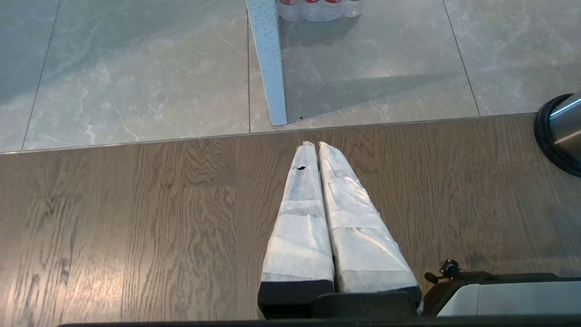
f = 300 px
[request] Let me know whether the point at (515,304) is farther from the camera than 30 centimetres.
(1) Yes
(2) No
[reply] (1)
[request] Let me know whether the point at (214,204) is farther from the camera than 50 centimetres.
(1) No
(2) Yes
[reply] (2)
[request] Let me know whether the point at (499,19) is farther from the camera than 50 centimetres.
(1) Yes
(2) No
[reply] (1)
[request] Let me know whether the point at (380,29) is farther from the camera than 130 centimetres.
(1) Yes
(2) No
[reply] (2)
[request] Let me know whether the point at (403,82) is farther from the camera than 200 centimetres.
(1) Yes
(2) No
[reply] (2)
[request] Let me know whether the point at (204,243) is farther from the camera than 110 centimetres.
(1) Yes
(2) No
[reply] (2)
